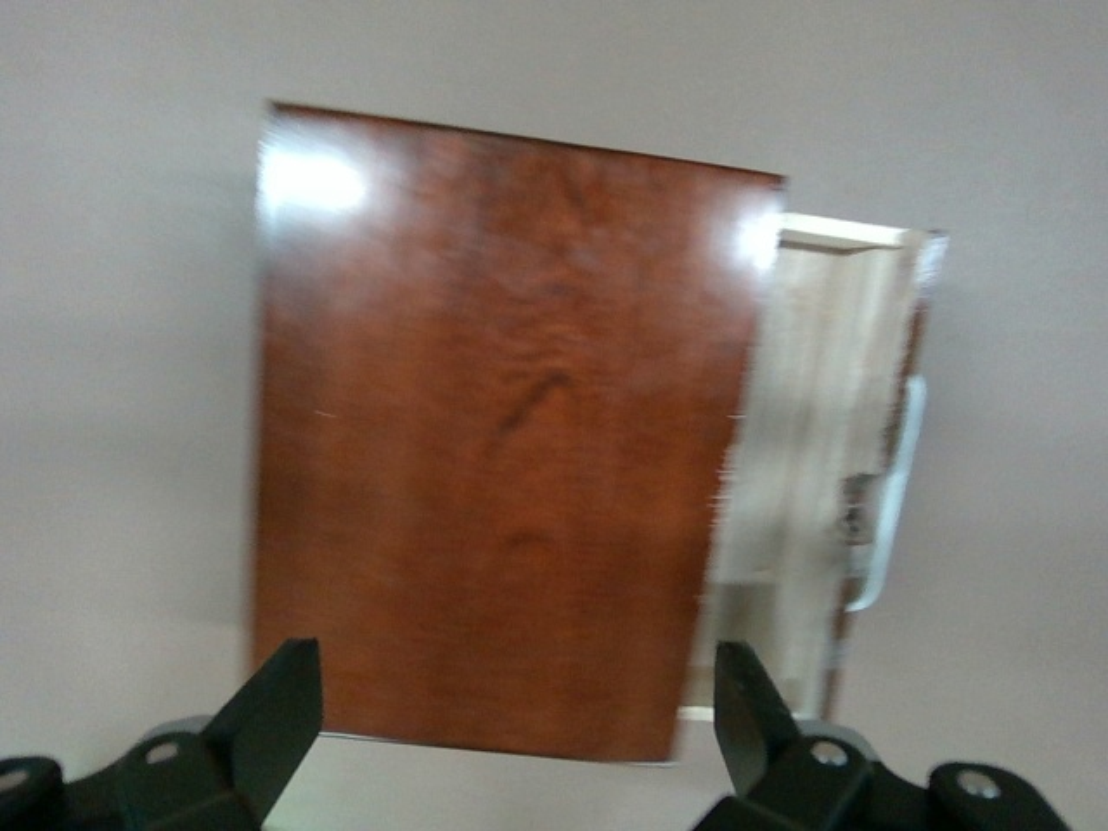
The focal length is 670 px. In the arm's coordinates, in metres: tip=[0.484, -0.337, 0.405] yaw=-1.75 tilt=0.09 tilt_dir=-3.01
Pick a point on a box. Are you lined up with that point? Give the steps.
Box: at (502, 435)
Spot straight below the gripper: (530, 475)
Gap right in the image ≈ -0.013 m
Gap up in the image ≈ 0.022 m
Image right, in the arm's axes = (cos(yaw), sin(yaw)) = (cos(-1.75), sin(-1.75)) = (-0.178, -0.984)
Image up, in the arm's axes = (-sin(yaw), cos(yaw)) = (0.984, -0.178)
Move = gap right × image right + gap up × image up = -0.013 × (-0.178, -0.984) + 0.022 × (0.984, -0.178) = (0.024, 0.009) m
New position = tip + move = (0.484, -0.337) + (0.024, 0.009) = (0.508, -0.328) m
Distance to move = √(0.024² + 0.009²) = 0.026 m
Lined up (within 0.02 m)? 0.026 ≥ 0.02, so no
